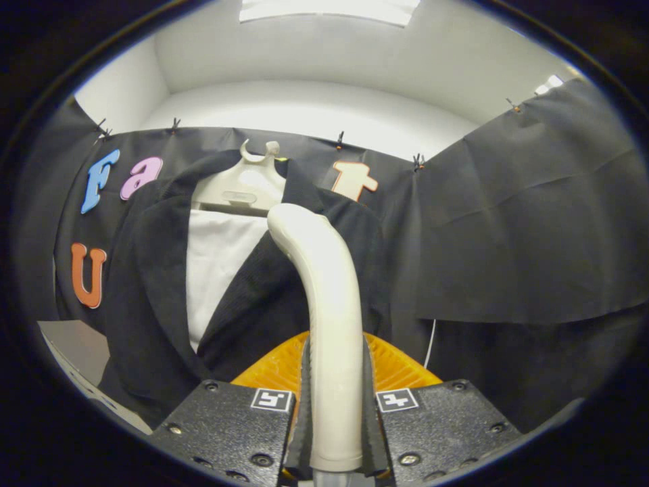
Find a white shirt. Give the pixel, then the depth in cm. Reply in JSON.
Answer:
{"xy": [215, 264], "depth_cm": 21.8}

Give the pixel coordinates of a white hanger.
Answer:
(243, 189)

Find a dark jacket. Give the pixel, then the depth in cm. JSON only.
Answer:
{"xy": [253, 291], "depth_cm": 19.3}

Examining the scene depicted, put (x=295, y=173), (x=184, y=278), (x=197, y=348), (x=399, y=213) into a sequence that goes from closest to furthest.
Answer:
(x=197, y=348) → (x=184, y=278) → (x=295, y=173) → (x=399, y=213)

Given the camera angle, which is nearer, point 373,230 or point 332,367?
point 332,367

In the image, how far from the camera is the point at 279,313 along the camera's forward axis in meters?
0.204

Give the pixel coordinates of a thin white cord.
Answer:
(430, 341)

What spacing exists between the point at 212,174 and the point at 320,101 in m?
1.087

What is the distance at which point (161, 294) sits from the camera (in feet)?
0.571

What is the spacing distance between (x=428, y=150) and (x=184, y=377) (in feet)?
4.390

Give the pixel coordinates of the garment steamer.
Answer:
(327, 291)

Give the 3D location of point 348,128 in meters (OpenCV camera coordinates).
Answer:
(0.108, -0.651, 0.954)

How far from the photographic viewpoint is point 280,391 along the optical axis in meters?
0.064

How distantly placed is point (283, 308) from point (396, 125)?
124.8 cm

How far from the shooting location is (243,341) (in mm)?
182

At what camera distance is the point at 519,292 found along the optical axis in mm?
372

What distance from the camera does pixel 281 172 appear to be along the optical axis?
294 millimetres

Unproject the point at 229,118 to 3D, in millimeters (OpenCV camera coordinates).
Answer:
(-493, -728, 878)

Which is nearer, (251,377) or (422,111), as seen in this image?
(251,377)

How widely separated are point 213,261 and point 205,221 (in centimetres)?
5.9

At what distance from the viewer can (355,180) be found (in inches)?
33.11

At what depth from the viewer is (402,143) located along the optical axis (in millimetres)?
996
